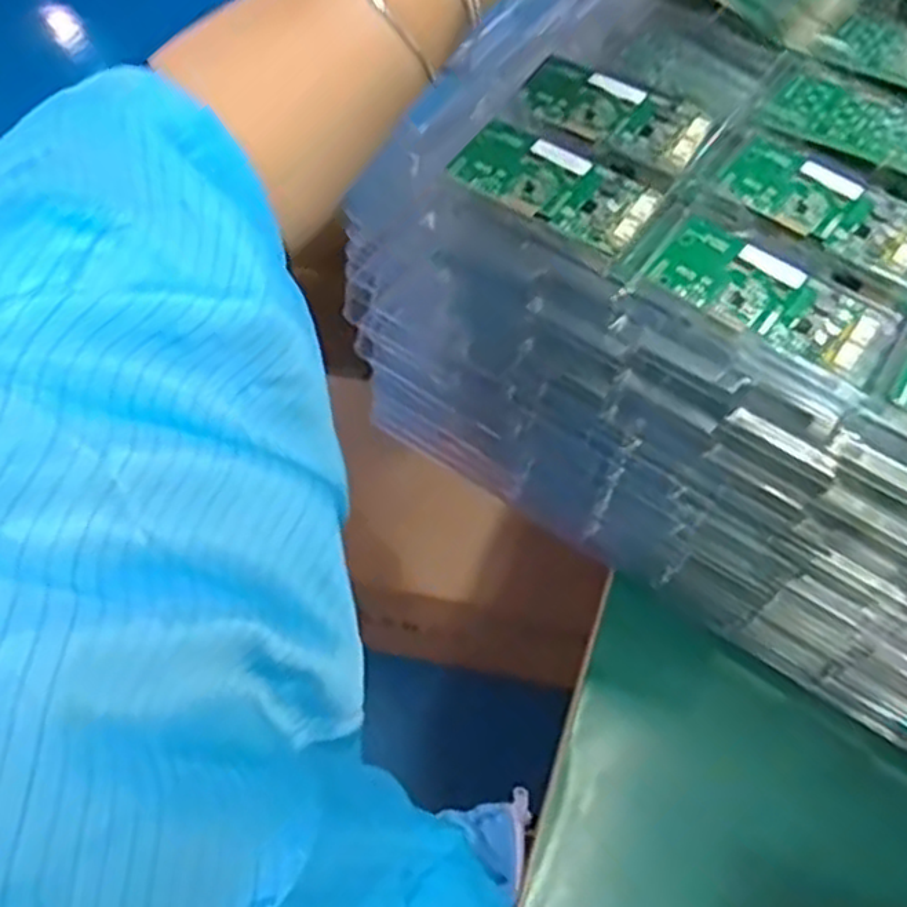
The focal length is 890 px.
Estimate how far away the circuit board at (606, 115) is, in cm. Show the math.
Edge pixels: (526, 82), (702, 147)
Real span ≈ 9.4 cm
Span in the image = sqrt((702 - 526)^2 + (147 - 82)^2) = 188 px
Distance = focal length * real span / span in the image = 890 * 9.4 / 188 = 44.5 cm
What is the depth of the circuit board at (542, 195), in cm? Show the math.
Edge pixels: (468, 144), (642, 227)
Real span ≈ 9.0 cm
Span in the image = sqrt((642 - 468)^2 + (227 - 144)^2) = 193 px
Distance = focal length * real span / span in the image = 890 * 9.0 / 193 = 41.5 cm
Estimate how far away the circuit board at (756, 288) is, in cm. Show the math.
Edge pixels: (665, 244), (881, 350)
Real span ≈ 10.5 cm
Span in the image = sqrt((881 - 665)^2 + (350 - 244)^2) = 241 px
Distance = focal length * real span / span in the image = 890 * 10.5 / 241 = 38.8 cm
